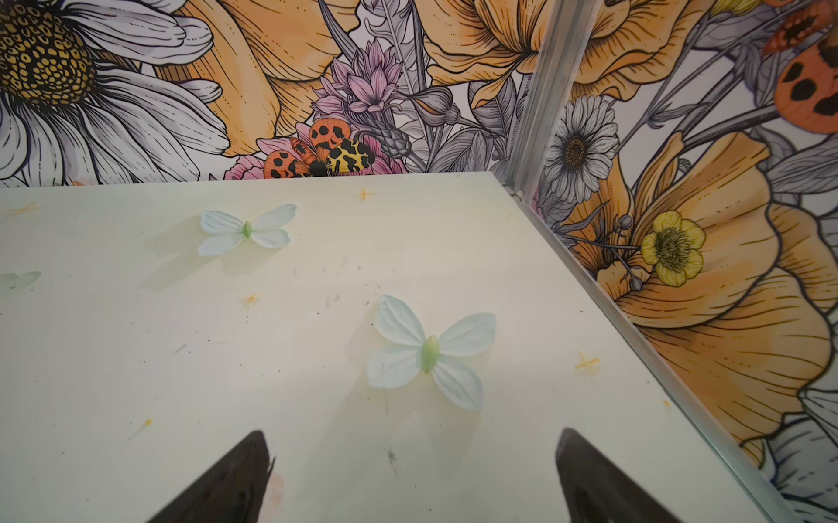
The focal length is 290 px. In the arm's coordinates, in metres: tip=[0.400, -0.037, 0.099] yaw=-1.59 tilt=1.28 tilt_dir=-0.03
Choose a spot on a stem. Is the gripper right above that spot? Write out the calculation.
Stem: at (752, 115)
Going straight down, the gripper lands at: (405, 509)
Error right in the image ≈ 0.243 m
Error up in the image ≈ 0.197 m
Image right, in the arm's axes = (cos(yaw), sin(yaw)) = (cos(-1.59), sin(-1.59)) = (-0.019, -1.000)
Image up, in the arm's axes = (-sin(yaw), cos(yaw)) = (1.000, -0.019)
Move = error right × image right + error up × image up = 0.243 × (-0.019, -1.000) + 0.197 × (1.000, -0.019) = (0.192, -0.247) m
Goal = tip + move = (0.400, -0.037) + (0.192, -0.247) = (0.592, -0.284) m
Distance to move = √(0.192² + (-0.247)²) = 0.313 m
Lined up (within 0.02 m)? 0.313 ≥ 0.02, so no
